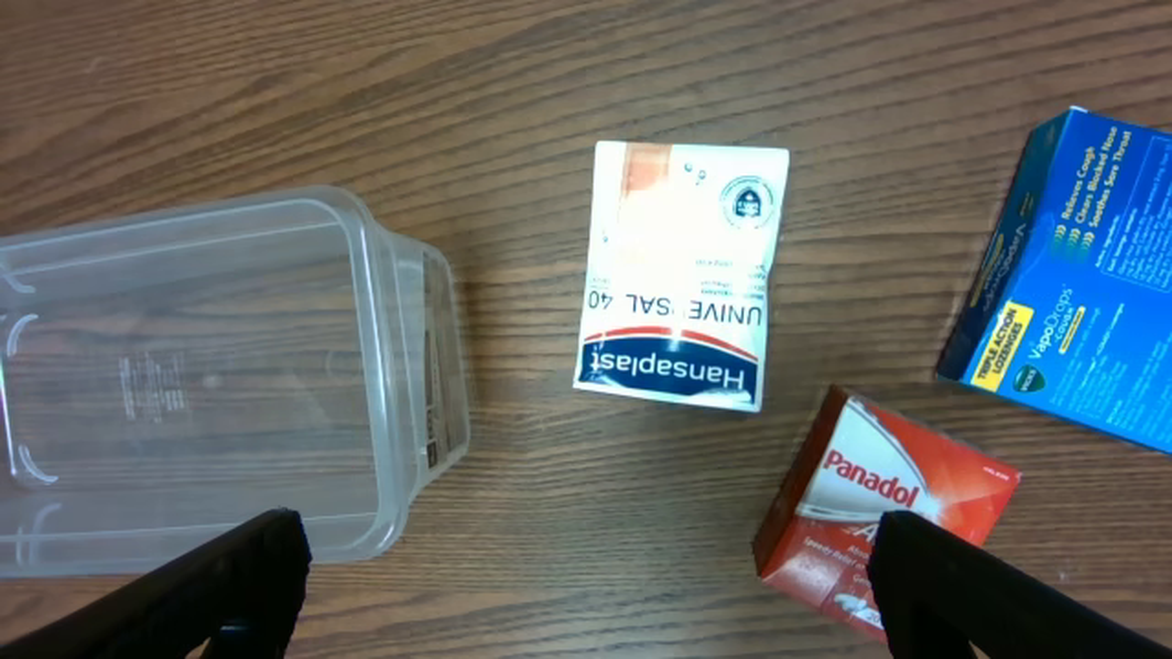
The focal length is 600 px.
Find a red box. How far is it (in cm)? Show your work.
Pixel: (876, 465)
Edges: (833, 616), (927, 429)
Apparent size = √((927 − 833)² + (616 − 429)²) = 209 px
Actual size ≈ 8.5 cm
Distance from the camera = focal length × actual size ÷ apparent size = 600 × 8.5 ÷ 209 = 24.4 cm
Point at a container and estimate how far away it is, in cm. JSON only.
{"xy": [233, 363], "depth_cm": 32.9}
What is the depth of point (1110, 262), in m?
0.22
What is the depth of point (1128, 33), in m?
0.24
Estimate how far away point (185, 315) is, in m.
0.33
